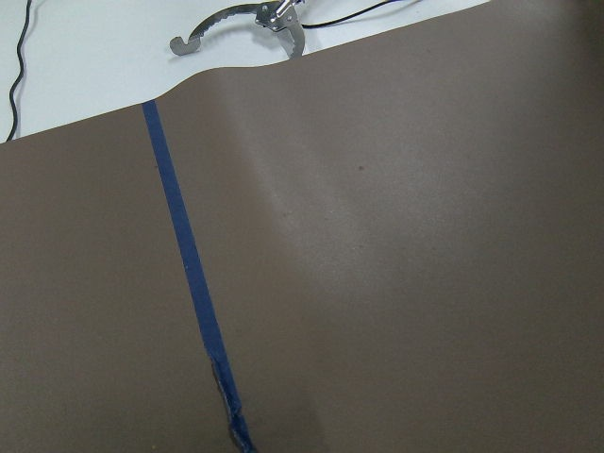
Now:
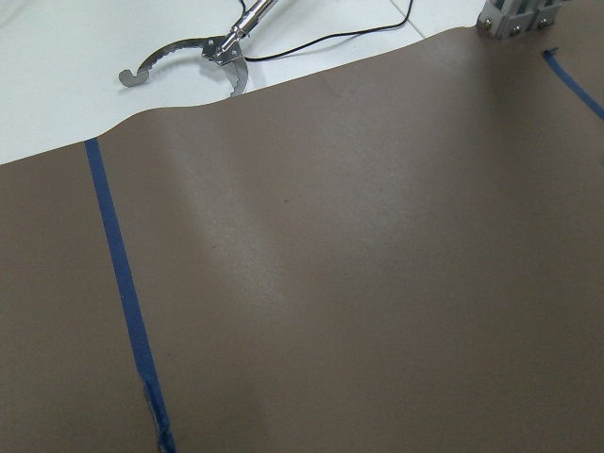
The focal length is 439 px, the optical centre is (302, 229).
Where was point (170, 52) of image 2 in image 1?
[222, 19]
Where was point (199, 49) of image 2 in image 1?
[252, 15]
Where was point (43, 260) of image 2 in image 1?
[102, 227]
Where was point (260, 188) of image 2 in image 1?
[332, 153]
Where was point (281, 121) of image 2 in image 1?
[352, 82]
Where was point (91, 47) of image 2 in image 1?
[140, 15]
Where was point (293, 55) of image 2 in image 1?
[351, 21]
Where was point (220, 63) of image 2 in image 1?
[275, 29]
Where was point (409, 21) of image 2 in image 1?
out of view
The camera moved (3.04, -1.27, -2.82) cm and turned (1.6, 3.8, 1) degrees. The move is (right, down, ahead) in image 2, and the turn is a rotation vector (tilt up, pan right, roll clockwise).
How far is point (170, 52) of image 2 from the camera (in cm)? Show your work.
Match in image 1: (222, 19)
Lens distortion: small
Without the rotation = (222, 19) rotated by (-1.6, -3.8, -1) degrees = (189, 33)
Shift in x = 189 - 170 = 19 px
Pixels from centre = 189 - 302 = -113 px
Depth = (focal length * move right - pixels from centre * move ahead) / shift = (439 * 3.04 - (-113) * (-2.82)) / 19 = (1334.56 - 318.66) / 19 = 1015.9 / 19 = 53.5 cm
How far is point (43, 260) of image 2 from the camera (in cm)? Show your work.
Match in image 1: (102, 227)
Lens distortion: small
Without the rotation = (102, 227) rotated by (-1.6, -3.8, -1) degrees = (66, 243)
Shift in x = 66 - 43 = 23 px
Pixels from centre = 66 - 302 = -236 px
Depth = (focal length * move right - pixels from centre * move ahead) / shift = (439 * 3.04 - (-236) * (-2.82)) / 23 = (1334.56 - 665.52) / 23 = 669.04 / 23 = 29.1 cm
